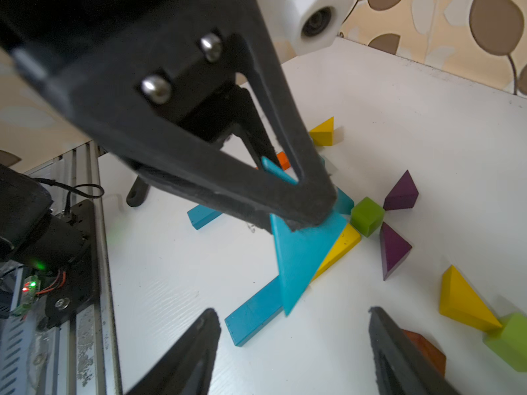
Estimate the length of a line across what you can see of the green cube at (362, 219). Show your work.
Real size ≈ 4.0 cm
Edge pixels: (355, 228), (377, 204)
Size in pixels = √((377 - 355)² + (228 - 204)²) = 33 px
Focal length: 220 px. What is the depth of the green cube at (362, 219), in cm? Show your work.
Depth = focal length × real size / size in pixels = 220 × 4.0 / 33 = 26.7 cm
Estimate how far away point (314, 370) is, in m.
0.220
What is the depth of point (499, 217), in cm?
27.7
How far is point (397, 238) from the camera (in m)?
0.251
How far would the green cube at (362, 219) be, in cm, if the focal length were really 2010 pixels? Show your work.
Depth = focal length × real size / size in pixels = 2010 × 4.0 / 33 = 243.6 cm
